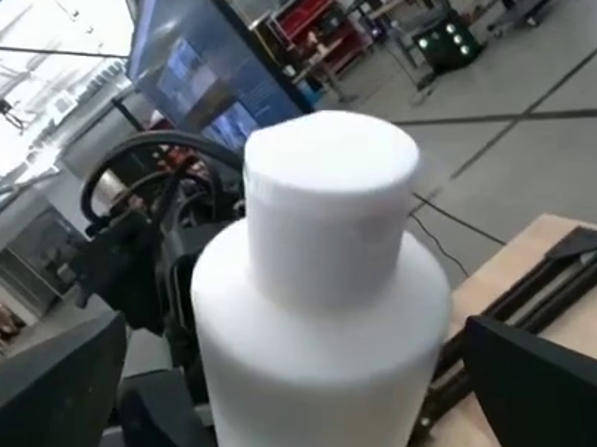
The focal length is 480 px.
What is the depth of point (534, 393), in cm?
8.3
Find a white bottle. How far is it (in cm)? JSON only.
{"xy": [321, 294], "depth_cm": 7.3}
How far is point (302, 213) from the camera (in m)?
0.066
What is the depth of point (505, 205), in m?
2.369
